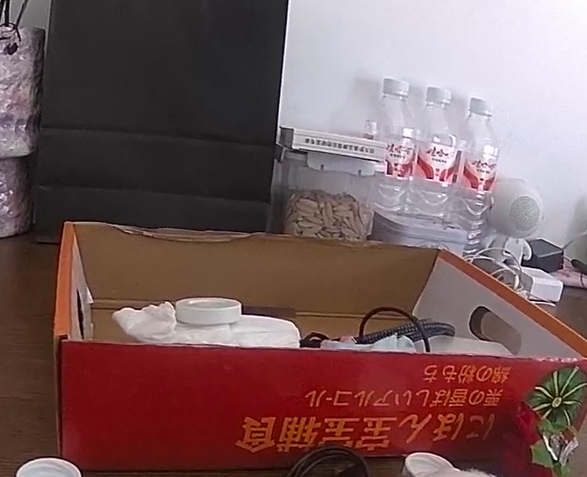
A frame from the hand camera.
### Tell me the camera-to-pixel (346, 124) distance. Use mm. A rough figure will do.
From where the picture was taken, pixel (346, 124) is about 809 mm away.

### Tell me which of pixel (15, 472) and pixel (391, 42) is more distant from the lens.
Looking at pixel (15, 472) and pixel (391, 42), the one further back is pixel (391, 42).

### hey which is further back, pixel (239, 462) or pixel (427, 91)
Given pixel (239, 462) and pixel (427, 91), the farther one from the lens is pixel (427, 91).

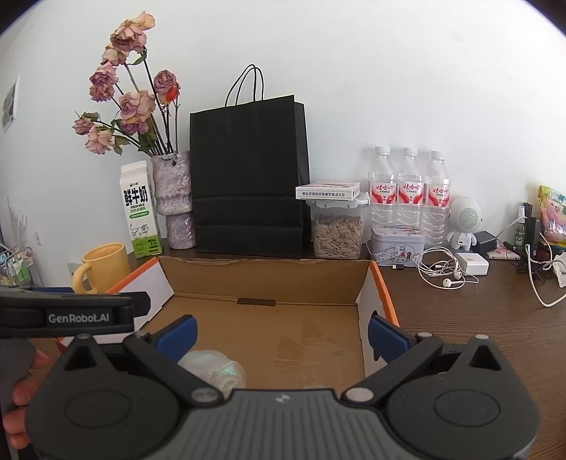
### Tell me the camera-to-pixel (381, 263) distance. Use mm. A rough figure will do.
From where the picture was taken, pixel (381, 263) is about 475 mm away.

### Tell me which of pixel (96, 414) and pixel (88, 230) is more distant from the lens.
Looking at pixel (96, 414) and pixel (88, 230), the one further back is pixel (88, 230).

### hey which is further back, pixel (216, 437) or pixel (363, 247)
Given pixel (216, 437) and pixel (363, 247), the farther one from the lens is pixel (363, 247).

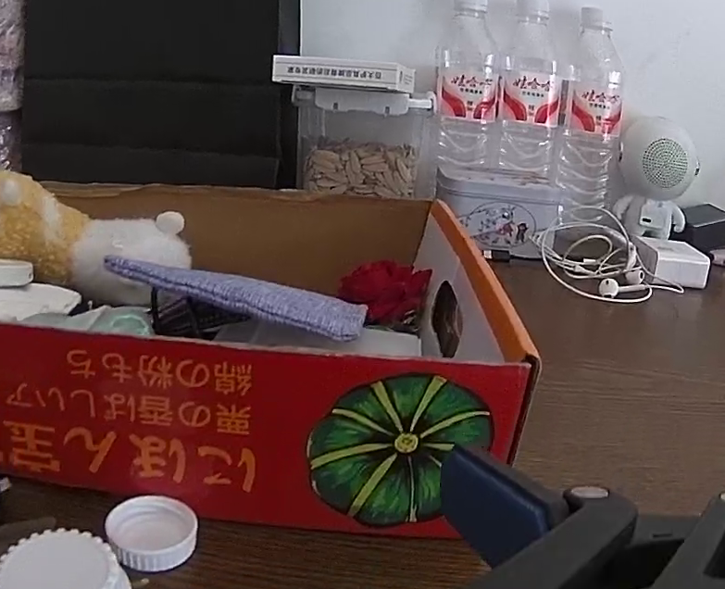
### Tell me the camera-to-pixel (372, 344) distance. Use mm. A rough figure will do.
From where the picture was taken, pixel (372, 344) is about 279 mm away.

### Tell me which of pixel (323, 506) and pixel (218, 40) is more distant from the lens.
Looking at pixel (323, 506) and pixel (218, 40), the one further back is pixel (218, 40).

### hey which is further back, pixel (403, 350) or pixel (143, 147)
Given pixel (403, 350) and pixel (143, 147), the farther one from the lens is pixel (143, 147).

